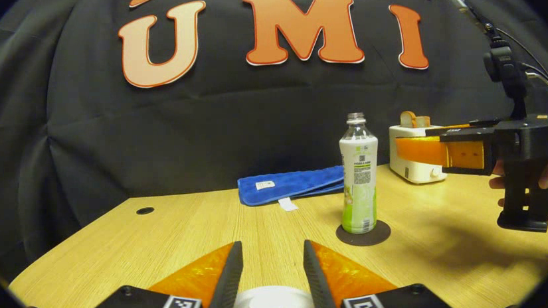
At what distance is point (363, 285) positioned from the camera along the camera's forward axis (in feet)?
0.257

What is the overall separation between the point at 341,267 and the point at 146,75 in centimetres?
67.5

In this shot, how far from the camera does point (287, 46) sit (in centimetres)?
53.1

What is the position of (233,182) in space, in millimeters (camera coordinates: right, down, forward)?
(-123, 99, 630)

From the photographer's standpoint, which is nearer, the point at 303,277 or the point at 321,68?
the point at 303,277

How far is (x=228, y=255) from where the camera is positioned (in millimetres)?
118

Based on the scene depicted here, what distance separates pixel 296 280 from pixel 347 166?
189 mm

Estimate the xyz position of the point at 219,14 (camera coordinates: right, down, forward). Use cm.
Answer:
(-16.2, -48.0, 49.7)

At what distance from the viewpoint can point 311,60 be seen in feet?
1.791

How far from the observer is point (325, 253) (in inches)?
4.71

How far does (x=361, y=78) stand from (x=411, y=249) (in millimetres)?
533

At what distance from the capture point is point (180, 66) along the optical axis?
0.526 meters

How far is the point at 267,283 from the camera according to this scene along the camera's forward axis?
22.4 centimetres

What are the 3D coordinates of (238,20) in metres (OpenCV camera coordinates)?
(-0.104, -0.450, 0.507)

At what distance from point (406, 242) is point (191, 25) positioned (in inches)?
30.64

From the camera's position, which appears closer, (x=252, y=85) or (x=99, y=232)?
(x=99, y=232)

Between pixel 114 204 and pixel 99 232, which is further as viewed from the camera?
pixel 114 204

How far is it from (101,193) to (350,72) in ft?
3.039

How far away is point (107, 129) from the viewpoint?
1.684 ft

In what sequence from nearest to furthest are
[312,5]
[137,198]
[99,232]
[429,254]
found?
[429,254] → [99,232] → [312,5] → [137,198]

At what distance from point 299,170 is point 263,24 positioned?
1.669 feet

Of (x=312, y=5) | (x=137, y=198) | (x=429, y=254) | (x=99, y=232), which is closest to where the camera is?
(x=429, y=254)

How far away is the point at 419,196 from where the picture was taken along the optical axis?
1.257 ft
